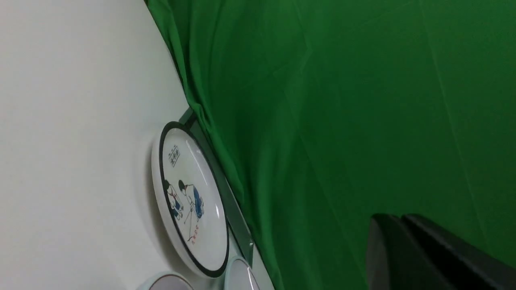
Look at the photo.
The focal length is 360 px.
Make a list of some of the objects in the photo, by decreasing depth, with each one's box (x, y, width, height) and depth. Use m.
- green curtain: [148, 0, 368, 290], 0.647 m
- white decorative plate: [151, 122, 78, 156], 0.464 m

